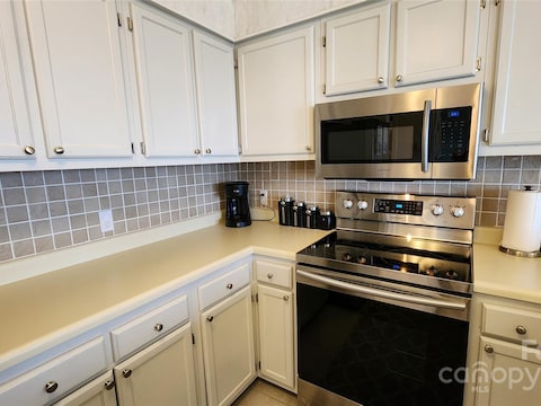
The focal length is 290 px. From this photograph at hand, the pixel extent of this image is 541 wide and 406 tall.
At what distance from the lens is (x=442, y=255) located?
4.69ft

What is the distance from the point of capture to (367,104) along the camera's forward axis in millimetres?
1445

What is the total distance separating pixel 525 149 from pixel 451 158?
0.93 feet

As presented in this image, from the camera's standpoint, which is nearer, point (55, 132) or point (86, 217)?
point (55, 132)

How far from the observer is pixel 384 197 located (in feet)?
5.64

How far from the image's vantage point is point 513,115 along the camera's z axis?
3.93ft

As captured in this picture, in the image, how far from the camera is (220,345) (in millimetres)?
1464

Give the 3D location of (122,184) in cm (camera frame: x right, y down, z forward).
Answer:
(-81, -10, 162)

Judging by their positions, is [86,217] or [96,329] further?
[86,217]

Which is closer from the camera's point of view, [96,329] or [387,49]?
[96,329]

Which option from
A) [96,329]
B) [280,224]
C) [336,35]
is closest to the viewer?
[96,329]

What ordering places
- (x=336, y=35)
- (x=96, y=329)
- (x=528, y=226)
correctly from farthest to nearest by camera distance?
(x=336, y=35) > (x=528, y=226) > (x=96, y=329)

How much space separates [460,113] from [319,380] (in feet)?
4.81

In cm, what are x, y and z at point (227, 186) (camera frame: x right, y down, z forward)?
(-30, -11, 205)

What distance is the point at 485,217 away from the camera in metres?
1.52

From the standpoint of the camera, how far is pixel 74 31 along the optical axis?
112cm

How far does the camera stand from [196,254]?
59.6 inches

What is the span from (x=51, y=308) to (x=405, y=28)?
1850 millimetres

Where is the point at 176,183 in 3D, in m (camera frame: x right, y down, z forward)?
(-0.61, -0.13, 1.90)

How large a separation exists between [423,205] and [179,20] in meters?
1.64

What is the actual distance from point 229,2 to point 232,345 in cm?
202

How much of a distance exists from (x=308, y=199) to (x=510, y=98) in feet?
4.03

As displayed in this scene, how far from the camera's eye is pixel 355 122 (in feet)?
4.92
